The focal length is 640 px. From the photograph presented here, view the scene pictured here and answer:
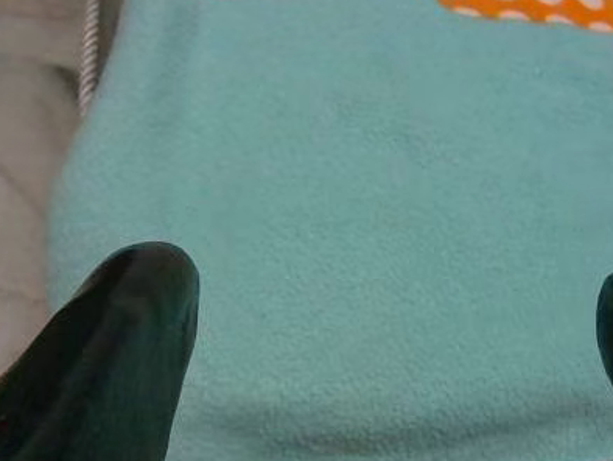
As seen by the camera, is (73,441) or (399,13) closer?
(73,441)

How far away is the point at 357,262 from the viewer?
0.235 metres

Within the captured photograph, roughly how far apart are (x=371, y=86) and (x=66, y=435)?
0.248 m

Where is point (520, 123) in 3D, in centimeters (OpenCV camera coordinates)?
(10.2, -5.1, 29.3)

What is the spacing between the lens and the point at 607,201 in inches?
10.82

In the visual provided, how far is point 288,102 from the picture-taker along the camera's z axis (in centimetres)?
27.3

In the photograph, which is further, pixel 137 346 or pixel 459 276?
pixel 459 276

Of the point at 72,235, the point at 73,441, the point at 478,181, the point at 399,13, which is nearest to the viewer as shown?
the point at 73,441

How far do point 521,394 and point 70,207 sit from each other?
17.3 cm

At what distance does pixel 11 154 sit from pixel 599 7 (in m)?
0.661

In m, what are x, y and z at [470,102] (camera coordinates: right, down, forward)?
(0.078, -0.061, 0.294)

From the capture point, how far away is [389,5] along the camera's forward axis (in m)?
0.323

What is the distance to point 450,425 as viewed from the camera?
21.7 centimetres

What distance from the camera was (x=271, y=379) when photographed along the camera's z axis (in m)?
0.207

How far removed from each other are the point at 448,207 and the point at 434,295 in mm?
42

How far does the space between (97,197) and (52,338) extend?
0.163 meters

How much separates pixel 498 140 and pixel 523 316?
0.292 ft

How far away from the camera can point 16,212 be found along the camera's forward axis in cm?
73.1

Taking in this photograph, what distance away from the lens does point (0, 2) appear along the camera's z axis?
86.5cm

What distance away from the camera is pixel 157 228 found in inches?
8.87

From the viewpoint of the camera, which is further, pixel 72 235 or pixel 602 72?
pixel 602 72

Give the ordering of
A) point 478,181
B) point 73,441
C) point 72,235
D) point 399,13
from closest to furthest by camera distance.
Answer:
point 73,441
point 72,235
point 478,181
point 399,13

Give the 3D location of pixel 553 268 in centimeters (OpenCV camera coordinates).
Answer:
(10.0, 1.5, 24.9)
